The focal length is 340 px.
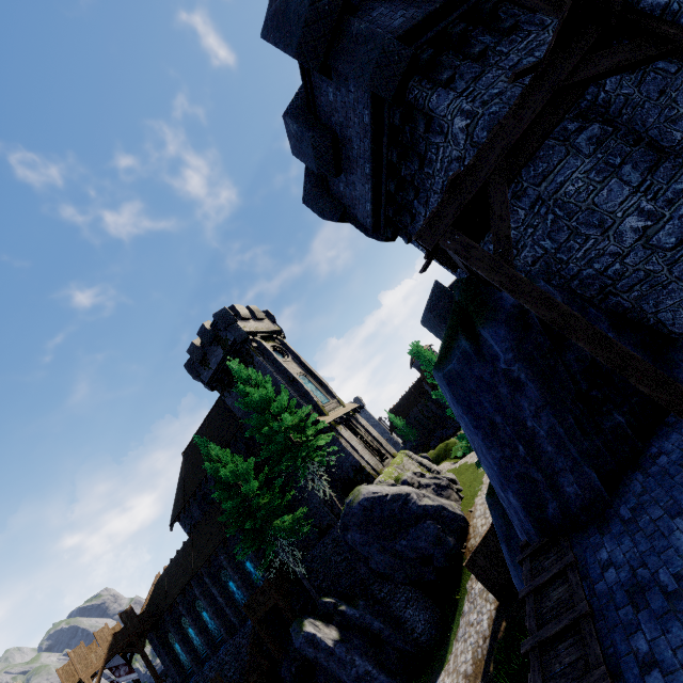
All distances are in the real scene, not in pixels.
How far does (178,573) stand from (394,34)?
41471 mm

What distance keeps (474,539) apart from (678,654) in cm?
1949

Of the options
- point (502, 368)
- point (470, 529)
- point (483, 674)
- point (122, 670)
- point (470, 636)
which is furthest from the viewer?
point (122, 670)

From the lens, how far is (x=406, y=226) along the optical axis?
35.8 ft

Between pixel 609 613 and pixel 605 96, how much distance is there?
25.2ft

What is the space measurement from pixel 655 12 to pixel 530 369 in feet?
16.2

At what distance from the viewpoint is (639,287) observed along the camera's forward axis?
6.51 meters

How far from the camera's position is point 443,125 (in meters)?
7.19

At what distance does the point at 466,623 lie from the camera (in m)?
16.6

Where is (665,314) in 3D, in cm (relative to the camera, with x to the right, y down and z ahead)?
(618, -52, 651)

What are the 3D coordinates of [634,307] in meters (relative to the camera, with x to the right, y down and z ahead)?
(5.92, -0.68, 6.91)

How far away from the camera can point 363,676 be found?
18.4 m

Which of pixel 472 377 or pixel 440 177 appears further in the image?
pixel 440 177

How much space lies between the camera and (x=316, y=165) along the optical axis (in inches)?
406

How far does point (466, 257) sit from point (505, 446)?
3.81 m

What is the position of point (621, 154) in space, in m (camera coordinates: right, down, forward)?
(4.91, -3.28, 5.99)

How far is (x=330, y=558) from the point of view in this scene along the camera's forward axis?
24.1 meters

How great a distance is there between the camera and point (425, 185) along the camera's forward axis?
8883 mm

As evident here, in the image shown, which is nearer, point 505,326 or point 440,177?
point 505,326

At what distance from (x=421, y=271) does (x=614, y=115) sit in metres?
4.18

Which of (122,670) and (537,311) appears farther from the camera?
(122,670)

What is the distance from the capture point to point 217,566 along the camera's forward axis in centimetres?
2959

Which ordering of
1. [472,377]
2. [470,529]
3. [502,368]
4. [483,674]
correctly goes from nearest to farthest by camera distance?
[502,368] → [472,377] → [483,674] → [470,529]
